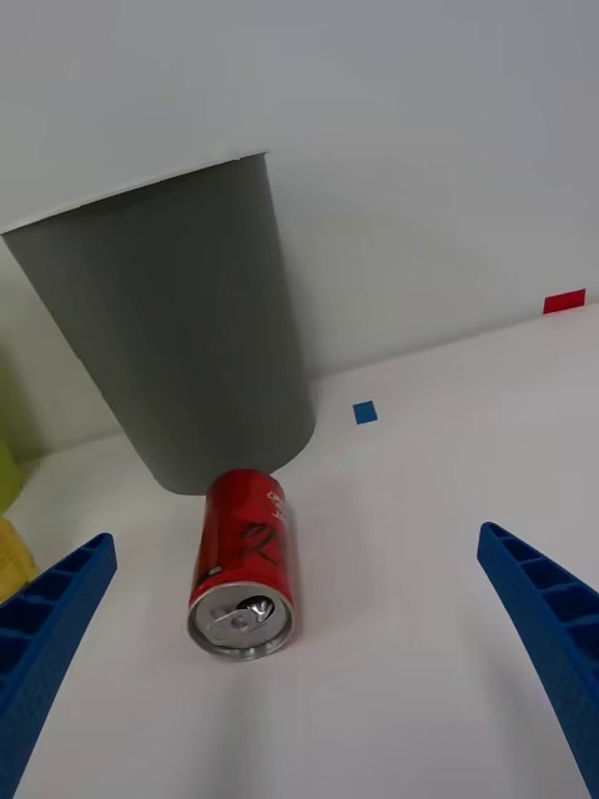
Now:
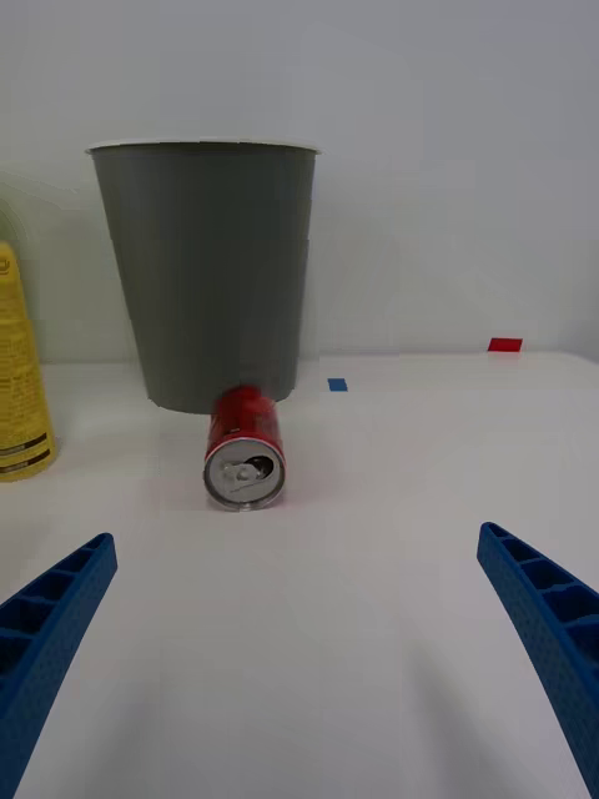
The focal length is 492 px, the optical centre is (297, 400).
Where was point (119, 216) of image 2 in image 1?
[50, 302]
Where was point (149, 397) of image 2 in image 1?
[154, 478]
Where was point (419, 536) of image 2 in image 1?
[486, 675]
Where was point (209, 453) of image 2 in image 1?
[190, 605]
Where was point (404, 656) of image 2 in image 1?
out of view
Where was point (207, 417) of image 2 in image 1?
hidden
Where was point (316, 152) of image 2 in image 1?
[259, 155]
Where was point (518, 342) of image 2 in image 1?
[580, 294]
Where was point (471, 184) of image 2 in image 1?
[476, 121]
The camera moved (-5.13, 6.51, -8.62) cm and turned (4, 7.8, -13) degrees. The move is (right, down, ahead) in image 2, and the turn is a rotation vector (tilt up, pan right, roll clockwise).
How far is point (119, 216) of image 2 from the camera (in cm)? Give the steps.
In image 1: (50, 302)
Lens distortion: small
Corrected for the turn = (50, 302) rotated by (-4, -7.8, 13) degrees = (-8, 267)
Shift in x = -8 − 119 = -127 px
Pixels from centre = -8 − 297 = -305 px
Depth = (focal length × move right − pixels from centre × move ahead) / shift = (492 × (-5.13) − (-305) × (-8.62)) / (-127) = (-2523.96 − 2629.1) / (-127) = -5153.06 / (-127) = 40.6 cm
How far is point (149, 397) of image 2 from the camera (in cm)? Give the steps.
In image 1: (154, 478)
Lens distortion: small
Corrected for the turn = (154, 478) rotated by (-4, -7.8, 13) degrees = (57, 474)
Shift in x = 57 − 149 = -92 px
Pixels from centre = 57 − 297 = -240 px
Depth = (focal length × move right − pixels from centre × move ahead) / shift = (492 × (-5.13) − (-240) × (-8.62)) / (-92) = (-2523.96 − 2068.8) / (-92) = -4592.76 / (-92) = 49.9 cm
